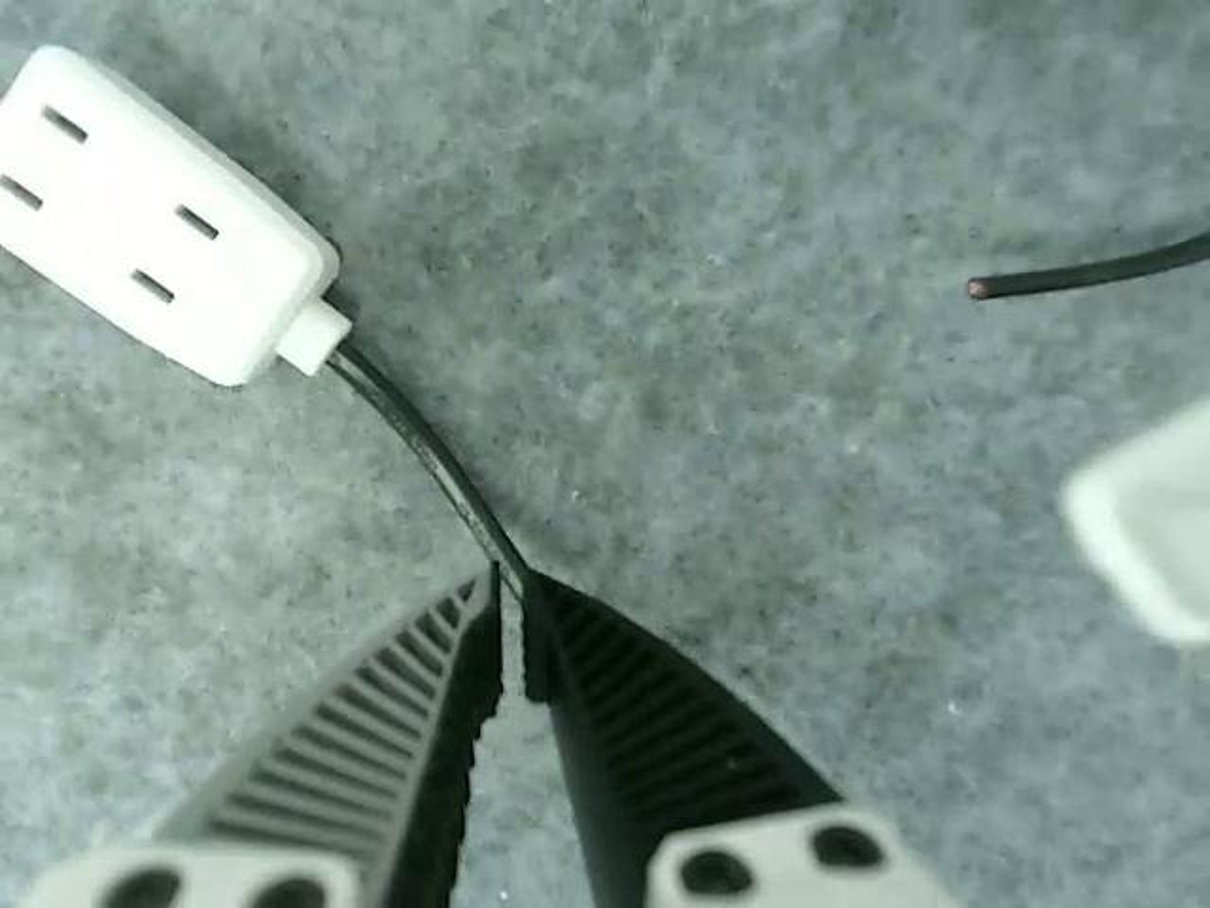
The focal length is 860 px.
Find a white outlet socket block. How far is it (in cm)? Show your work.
Pixel: (123, 207)
Edges: (102, 315), (220, 151)
Apparent span = √((220 - 102)² + (315 - 151)²) = 202 px
Actual span ≈ 3.0 cm
Distance = focal length × actual span / apparent span = 860 × 3.0 / 202 = 12.8 cm
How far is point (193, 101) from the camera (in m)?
0.131
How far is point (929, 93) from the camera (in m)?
0.123
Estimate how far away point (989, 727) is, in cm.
14.3
